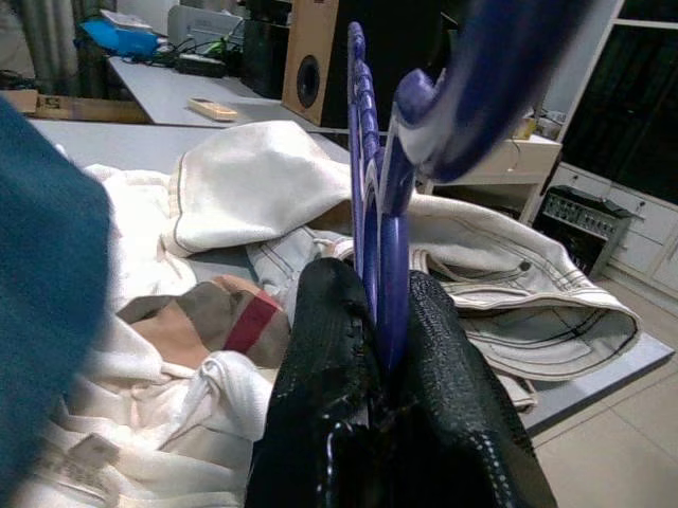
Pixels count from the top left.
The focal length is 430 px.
1. Is point (522, 412) or point (311, 315) the nearer one?
point (311, 315)
2. How far from the camera would you say point (245, 201) is? (Unit: m) Leave out the unit.
0.386
3. Which object has the greater depth, point (22, 282) or point (493, 381)?
point (22, 282)
4. Relative to the camera, is point (280, 271) nearer than point (471, 362)? (yes/no)
no
5. If you stretched a string from point (311, 315) straight to point (522, 412), how long would it be? (Unit: m) Leave out the unit.
0.264
